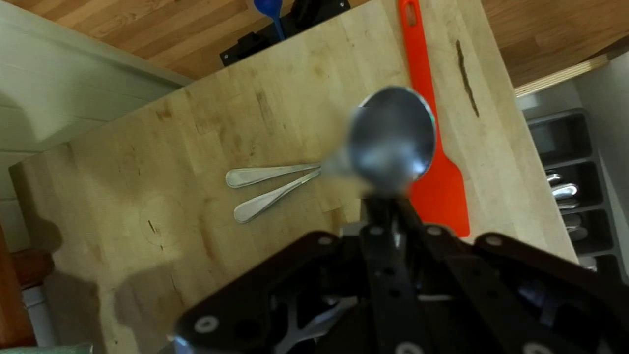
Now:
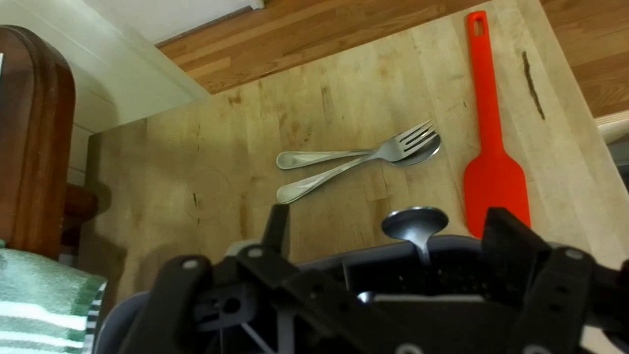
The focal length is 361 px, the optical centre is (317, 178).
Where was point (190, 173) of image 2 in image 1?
[138, 199]
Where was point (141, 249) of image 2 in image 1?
[111, 280]
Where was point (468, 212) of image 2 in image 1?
hidden
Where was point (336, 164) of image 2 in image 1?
[288, 180]
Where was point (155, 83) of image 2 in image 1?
[57, 63]
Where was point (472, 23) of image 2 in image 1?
[404, 8]
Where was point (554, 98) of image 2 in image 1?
[486, 92]
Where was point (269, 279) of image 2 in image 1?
on the gripper
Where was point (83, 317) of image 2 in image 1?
out of view
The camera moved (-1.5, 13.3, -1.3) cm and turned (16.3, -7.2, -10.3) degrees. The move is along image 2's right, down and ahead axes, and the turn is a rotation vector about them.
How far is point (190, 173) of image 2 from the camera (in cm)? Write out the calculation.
Same point in image 1: (138, 199)
Lens distortion: small
Corrected for the turn = (138, 199) rotated by (-16.3, 7.2, 10.3) degrees = (175, 273)
Shift in y = 273 − 173 = 100 px
Pixels from centre = 273 − 178 = 95 px
Depth = (focal length × move down − pixels from centre × move ahead) ÷ shift = (361 × 13.3 − 95 × (-1.3)) ÷ 100 = (4801.3 − (-123.5)) ÷ 100 = 4924.8 ÷ 100 = 49.2 cm
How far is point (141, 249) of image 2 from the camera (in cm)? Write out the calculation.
Same point in image 1: (111, 280)
Lens distortion: small
Corrected for the turn = (111, 280) rotated by (-16.3, 7.2, 10.3) degrees = (124, 353)
Shift in y = 353 − 249 = 104 px
Pixels from centre = 353 − 178 = 175 px
Depth = (focal length × move down − pixels from centre × move ahead) ÷ shift = (361 × 13.3 − 175 × (-1.3)) ÷ 104 = (4801.3 − (-227.5)) ÷ 104 = 5028.8 ÷ 104 = 48.4 cm
